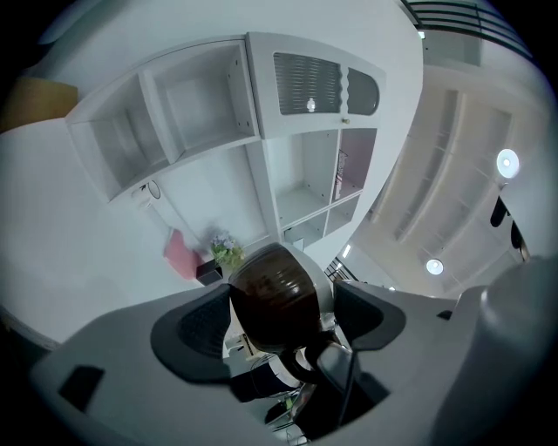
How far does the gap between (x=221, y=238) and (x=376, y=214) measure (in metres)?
5.779

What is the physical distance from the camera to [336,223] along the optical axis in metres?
0.996

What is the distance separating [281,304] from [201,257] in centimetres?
89.2

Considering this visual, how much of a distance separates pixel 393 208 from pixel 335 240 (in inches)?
161.63

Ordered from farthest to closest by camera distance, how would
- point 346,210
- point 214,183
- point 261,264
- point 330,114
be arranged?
1. point 346,210
2. point 214,183
3. point 330,114
4. point 261,264

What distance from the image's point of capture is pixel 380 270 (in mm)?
5063

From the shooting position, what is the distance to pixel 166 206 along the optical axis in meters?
0.516

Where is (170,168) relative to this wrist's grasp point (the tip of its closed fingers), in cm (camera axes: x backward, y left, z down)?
(-16.9, 30.2, -19.6)

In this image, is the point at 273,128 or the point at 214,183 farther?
the point at 214,183

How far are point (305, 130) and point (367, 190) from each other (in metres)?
1.432

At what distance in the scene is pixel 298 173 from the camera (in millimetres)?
787

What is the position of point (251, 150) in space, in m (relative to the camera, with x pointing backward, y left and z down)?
(-0.490, 0.116, -0.291)

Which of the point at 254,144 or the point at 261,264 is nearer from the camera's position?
the point at 261,264

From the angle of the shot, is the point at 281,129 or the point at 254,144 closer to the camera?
the point at 281,129

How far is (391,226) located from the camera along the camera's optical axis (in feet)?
13.955

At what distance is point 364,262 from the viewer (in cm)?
543.3

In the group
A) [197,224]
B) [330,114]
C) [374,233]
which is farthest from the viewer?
[374,233]

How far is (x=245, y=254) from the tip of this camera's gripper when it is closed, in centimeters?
85.7

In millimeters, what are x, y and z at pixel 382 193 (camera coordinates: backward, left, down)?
(-4102, -3778, -1029)

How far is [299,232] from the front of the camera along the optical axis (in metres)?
0.967

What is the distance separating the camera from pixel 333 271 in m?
4.908

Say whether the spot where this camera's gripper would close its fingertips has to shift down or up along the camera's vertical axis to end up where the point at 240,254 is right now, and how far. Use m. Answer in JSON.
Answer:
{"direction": "down", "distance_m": 0.154}

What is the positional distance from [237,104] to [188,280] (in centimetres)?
79.0

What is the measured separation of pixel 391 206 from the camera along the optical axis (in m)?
4.010

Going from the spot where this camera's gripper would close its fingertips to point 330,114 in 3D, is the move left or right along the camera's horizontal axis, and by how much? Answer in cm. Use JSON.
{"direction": "right", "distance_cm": 17.2}

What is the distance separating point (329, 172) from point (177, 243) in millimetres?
836

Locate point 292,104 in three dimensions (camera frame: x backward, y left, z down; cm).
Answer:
(-30.8, -3.6, -34.4)
